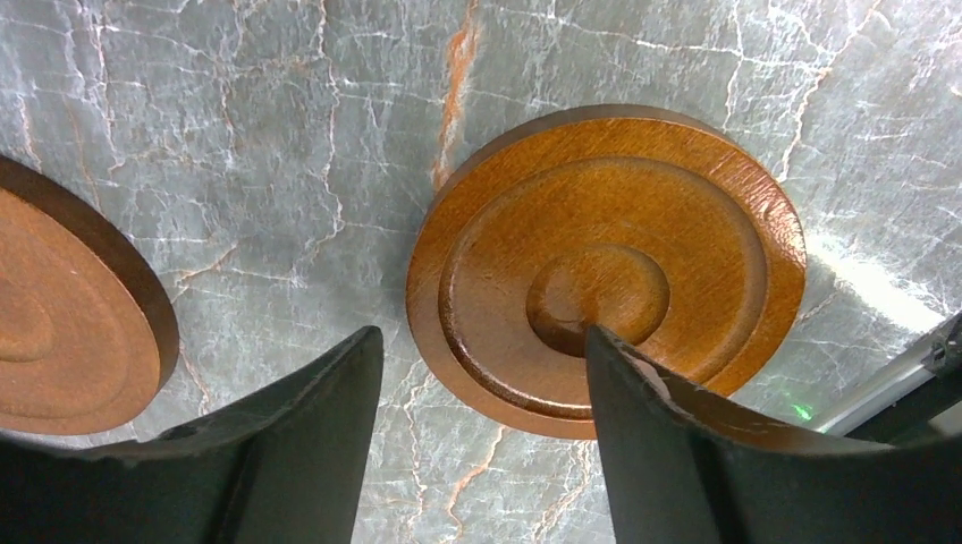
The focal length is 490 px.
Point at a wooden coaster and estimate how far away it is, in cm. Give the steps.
Position in the image: (613, 221)
Endpoints: (411, 327), (791, 205)
Size in the image = √((791 − 411)² + (327 − 205)²) = 399 px
True size ≈ 10.6 cm
Distance = focal length × true size ÷ size in the image = 490 × 10.6 ÷ 399 = 13.0 cm
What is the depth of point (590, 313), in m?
0.144
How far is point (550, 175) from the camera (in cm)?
11.9
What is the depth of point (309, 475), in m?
0.087
